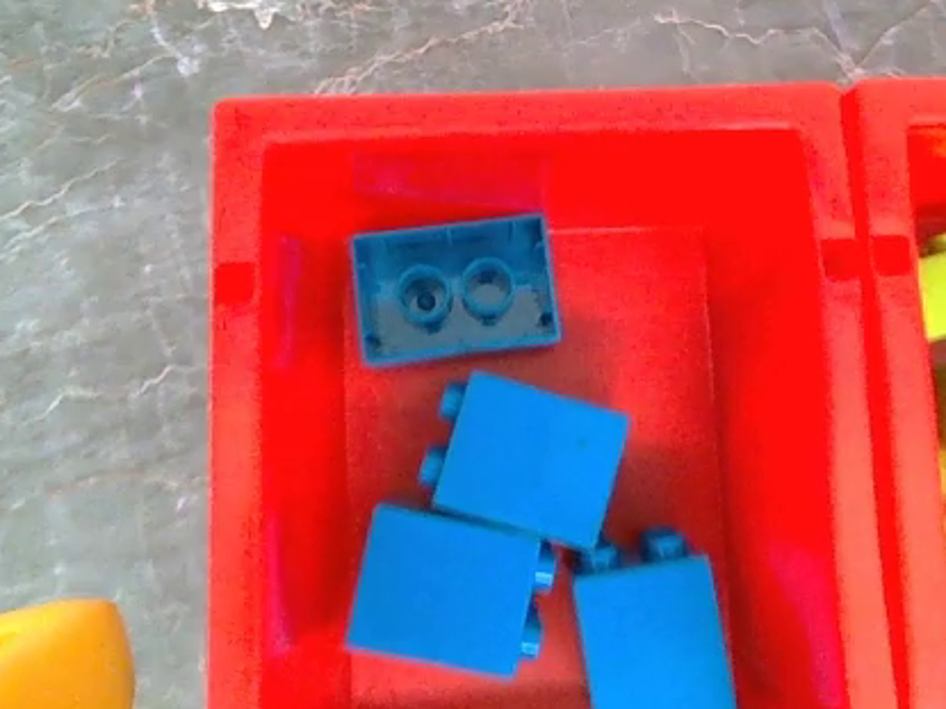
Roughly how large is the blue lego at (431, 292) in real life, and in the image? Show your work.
Physical span ≈ 4.8 cm
Edge pixels: (357, 301), (552, 279)
Span in the image = √((552 - 357)² + (301 - 279)²) = 196 px
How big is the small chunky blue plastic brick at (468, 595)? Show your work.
Physical span ≈ 3.9 cm
Edge pixels: (361, 574), (533, 608)
Span in the image = √((533 - 361)² + (608 - 574)²) = 175 px
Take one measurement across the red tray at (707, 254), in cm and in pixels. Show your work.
Physical span ≈ 11.7 cm
Edge pixels: (212, 483), (871, 470)
Span in the image = √((871 - 212)² + (483 - 470)²) = 659 px
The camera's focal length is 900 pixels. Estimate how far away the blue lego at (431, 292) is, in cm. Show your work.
Distance = focal length · physical span / span in the image = 900 · 4.8 / 196 = 22.0 cm
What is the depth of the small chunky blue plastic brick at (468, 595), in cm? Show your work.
Distance = focal length · physical span / span in the image = 900 · 3.9 / 175 = 20.1 cm
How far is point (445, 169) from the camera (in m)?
0.18
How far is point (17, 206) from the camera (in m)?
0.24
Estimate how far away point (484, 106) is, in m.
0.17
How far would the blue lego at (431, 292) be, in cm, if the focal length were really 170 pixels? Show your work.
Distance = focal length · physical span / span in the image = 170 · 4.8 / 196 = 4.2 cm
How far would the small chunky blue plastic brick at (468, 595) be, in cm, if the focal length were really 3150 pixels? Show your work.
Distance = focal length · physical span / span in the image = 3150 · 3.9 / 175 = 70.2 cm
